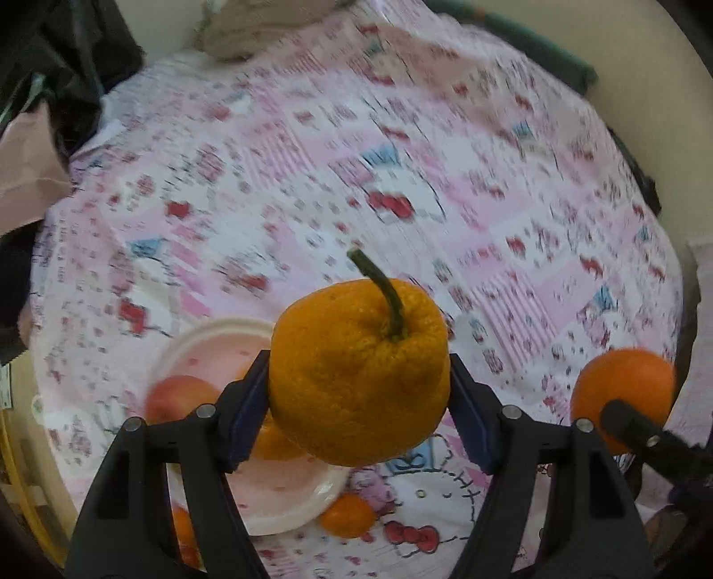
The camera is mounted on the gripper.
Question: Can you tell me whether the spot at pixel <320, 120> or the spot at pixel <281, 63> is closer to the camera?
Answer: It looks like the spot at pixel <320, 120> is nearer.

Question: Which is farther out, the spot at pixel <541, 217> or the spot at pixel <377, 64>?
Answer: It's the spot at pixel <377, 64>.

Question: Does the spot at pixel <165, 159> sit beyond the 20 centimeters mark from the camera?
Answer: Yes

